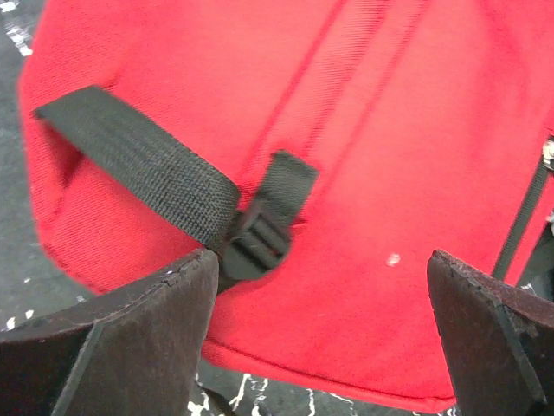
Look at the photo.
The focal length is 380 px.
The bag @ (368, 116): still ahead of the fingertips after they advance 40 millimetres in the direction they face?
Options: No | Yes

Yes

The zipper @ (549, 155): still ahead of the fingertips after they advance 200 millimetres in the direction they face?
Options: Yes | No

No

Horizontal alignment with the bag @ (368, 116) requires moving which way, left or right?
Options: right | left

right

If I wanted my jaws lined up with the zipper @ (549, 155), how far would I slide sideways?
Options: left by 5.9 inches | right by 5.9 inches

right by 5.9 inches

